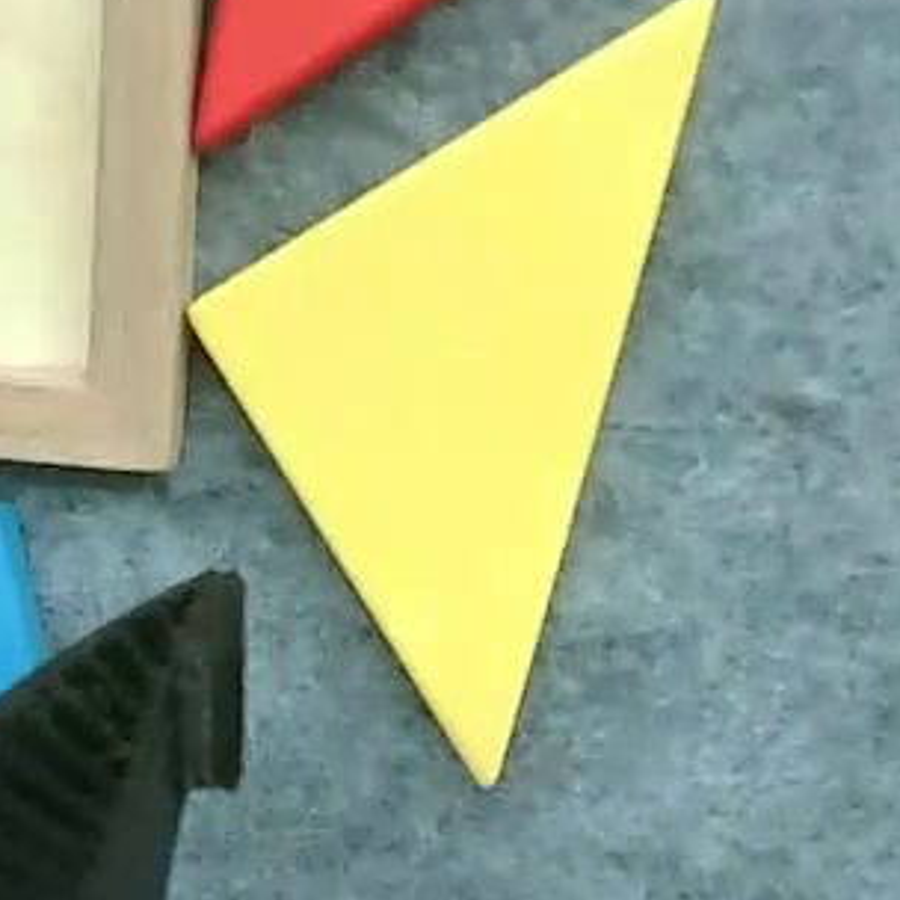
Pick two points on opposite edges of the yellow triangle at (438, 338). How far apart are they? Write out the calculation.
Real span ≈ 4.5 cm
Opposite edges: (226, 278), (611, 387)
Span in the image = √((611 - 226)² + (387 - 278)²) = 400 px
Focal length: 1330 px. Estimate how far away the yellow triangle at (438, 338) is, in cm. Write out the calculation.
Distance = focal length · real span / span in the image = 1330 · 4.5 / 400 = 15.0 cm
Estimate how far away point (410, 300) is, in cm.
14.9
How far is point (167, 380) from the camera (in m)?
0.153
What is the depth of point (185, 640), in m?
0.108
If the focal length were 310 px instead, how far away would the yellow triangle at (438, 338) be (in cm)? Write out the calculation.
Distance = focal length · real span / span in the image = 310 · 4.5 / 400 = 3.5 cm
